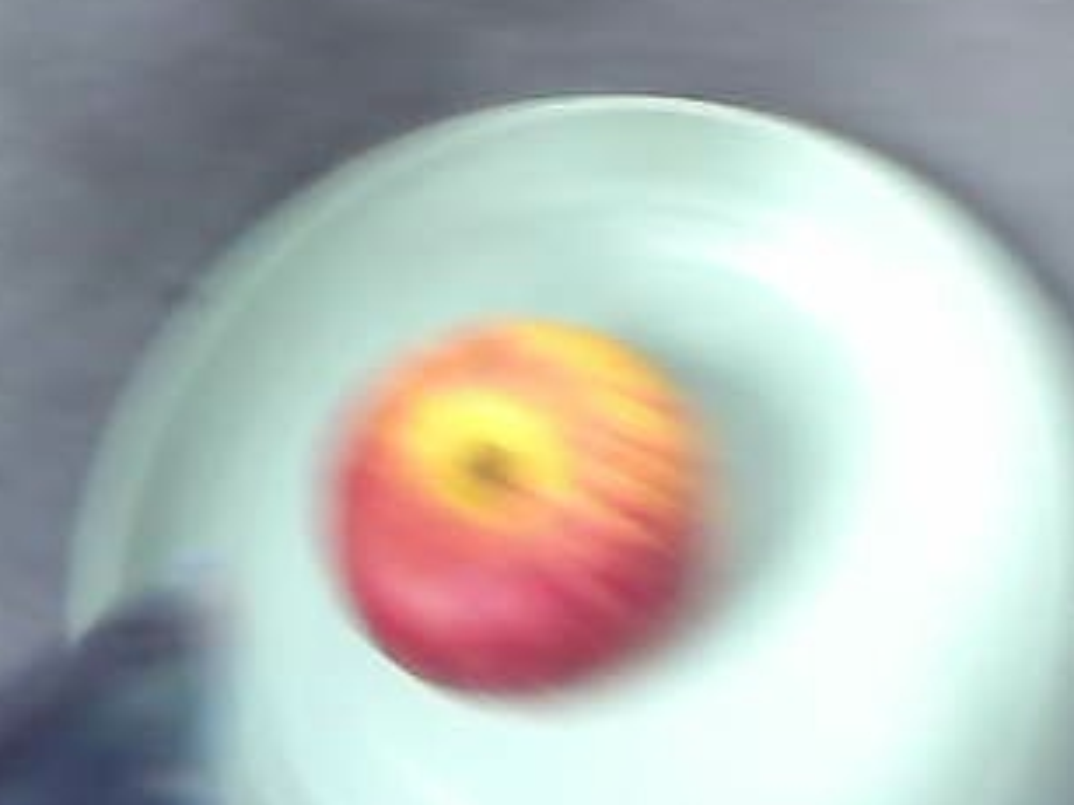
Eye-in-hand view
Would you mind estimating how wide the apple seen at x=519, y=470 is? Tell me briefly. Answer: About 0.06 meters, judging by the image.
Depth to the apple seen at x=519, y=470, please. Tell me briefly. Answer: The camera is 0.26 meters from the apple seen at x=519, y=470.
